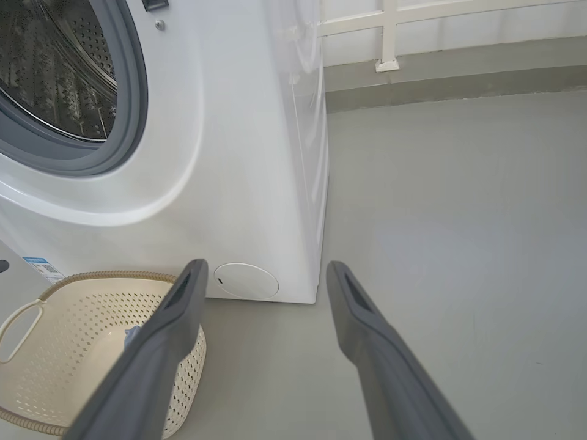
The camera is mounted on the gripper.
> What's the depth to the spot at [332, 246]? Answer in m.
It's about 0.608 m away.
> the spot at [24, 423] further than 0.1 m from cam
Yes
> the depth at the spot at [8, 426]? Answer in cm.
42.3 cm, roughly.
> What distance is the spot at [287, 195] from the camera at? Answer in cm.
Looks like 33.8 cm.
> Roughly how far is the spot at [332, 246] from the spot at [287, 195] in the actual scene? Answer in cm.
They're about 29.4 cm apart.
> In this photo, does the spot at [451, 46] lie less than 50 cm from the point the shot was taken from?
No
